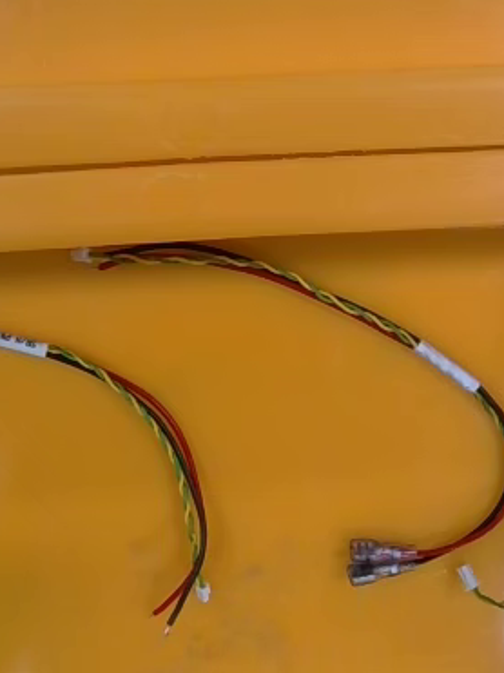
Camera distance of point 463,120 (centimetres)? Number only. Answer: 14.8
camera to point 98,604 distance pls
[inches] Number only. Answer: 9.3
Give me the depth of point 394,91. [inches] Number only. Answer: 5.8
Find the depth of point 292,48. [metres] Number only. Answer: 0.204
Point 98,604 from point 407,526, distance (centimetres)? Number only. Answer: 10.8
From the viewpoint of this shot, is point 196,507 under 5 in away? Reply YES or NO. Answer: NO
